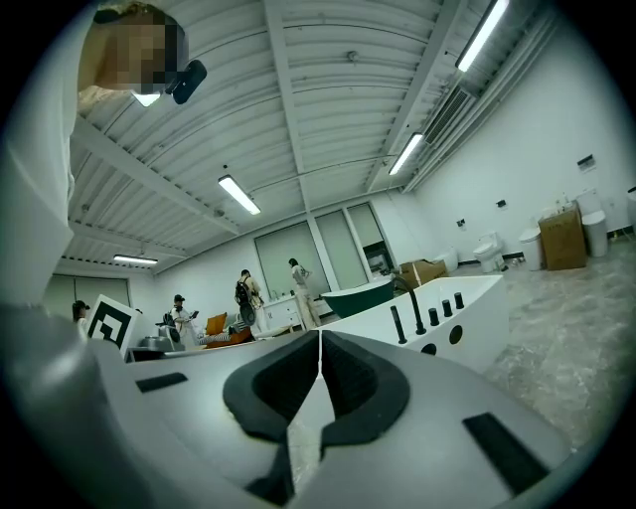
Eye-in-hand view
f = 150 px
the point at <404, 175> distance from lens (m): 3.68
the point at <409, 189> / the point at <205, 222> distance (m): 5.40
the point at <277, 132> observed depth (m): 1.61
depth reading for the point at <344, 184> (m): 3.49
